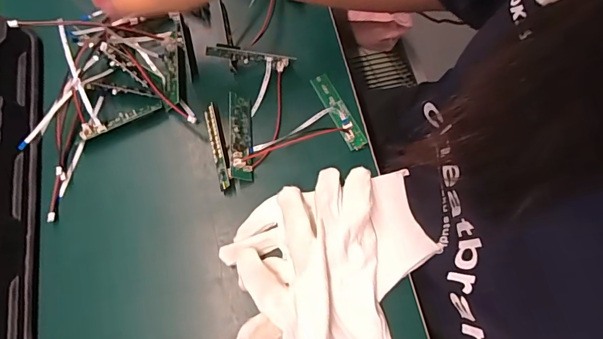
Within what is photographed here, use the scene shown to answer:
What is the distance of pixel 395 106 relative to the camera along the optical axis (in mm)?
531

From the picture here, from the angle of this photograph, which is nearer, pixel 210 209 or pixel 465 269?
pixel 465 269

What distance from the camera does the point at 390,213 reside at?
0.342 metres

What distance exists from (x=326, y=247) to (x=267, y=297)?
60 mm

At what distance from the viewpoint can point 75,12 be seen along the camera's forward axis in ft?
1.995

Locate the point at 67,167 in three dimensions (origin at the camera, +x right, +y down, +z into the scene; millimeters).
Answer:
(-211, -2, 359)

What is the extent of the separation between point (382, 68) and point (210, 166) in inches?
29.99

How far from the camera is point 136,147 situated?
0.378m

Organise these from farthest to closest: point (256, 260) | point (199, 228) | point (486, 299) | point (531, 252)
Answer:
point (199, 228) > point (256, 260) > point (486, 299) > point (531, 252)

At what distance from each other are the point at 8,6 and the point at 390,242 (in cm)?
59.6

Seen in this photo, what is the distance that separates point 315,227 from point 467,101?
147 mm

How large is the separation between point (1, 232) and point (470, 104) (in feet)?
1.210

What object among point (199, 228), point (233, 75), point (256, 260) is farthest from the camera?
point (233, 75)

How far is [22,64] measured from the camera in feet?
1.269

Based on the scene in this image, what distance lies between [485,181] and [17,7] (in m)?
0.638

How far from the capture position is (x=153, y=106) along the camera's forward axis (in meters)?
0.372

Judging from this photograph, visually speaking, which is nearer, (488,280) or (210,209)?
(488,280)

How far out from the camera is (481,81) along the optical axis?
24.4 cm

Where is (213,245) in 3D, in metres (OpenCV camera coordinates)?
(-0.076, 0.066, 0.342)

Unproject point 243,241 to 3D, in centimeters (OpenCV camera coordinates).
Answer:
(-4.8, 5.9, 32.6)

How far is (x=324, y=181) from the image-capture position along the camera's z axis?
13.31 inches

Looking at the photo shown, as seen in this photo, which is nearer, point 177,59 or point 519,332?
point 519,332

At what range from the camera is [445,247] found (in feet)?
1.052
